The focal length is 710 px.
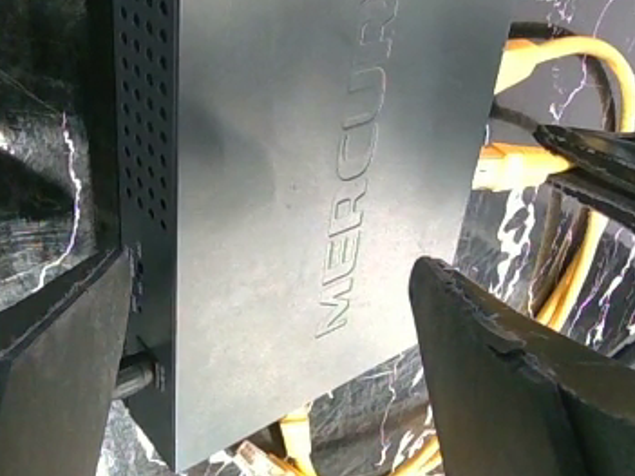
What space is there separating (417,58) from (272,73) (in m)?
0.043

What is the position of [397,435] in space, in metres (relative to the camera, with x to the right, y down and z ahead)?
(0.035, 0.087, 0.324)

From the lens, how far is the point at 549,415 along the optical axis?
8.2 centimetres

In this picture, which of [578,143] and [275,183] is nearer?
[275,183]

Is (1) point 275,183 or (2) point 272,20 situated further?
(1) point 275,183

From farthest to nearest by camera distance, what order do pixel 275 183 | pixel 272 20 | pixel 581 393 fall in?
pixel 275 183
pixel 272 20
pixel 581 393

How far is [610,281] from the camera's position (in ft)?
1.381

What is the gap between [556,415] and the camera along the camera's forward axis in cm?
8.0

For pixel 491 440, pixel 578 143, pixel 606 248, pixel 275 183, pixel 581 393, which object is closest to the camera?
pixel 581 393

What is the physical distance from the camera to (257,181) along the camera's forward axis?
14.9 centimetres

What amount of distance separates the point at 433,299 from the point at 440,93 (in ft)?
0.205

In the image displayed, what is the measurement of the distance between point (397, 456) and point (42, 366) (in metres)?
0.265

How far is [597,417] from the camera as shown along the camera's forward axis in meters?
0.072

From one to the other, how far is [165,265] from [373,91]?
60 millimetres

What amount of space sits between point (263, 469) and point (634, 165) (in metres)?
0.155

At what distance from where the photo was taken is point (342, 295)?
0.192 m

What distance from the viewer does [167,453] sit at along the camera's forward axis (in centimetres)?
18.1

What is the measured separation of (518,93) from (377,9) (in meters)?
0.120

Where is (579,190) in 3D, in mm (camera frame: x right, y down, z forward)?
(88, -16, 241)

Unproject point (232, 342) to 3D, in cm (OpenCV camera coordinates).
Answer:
(-2.1, 2.5, 17.0)

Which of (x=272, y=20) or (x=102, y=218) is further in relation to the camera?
(x=102, y=218)

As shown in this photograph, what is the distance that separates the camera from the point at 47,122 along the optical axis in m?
0.136

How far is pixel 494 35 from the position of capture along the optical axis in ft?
0.588
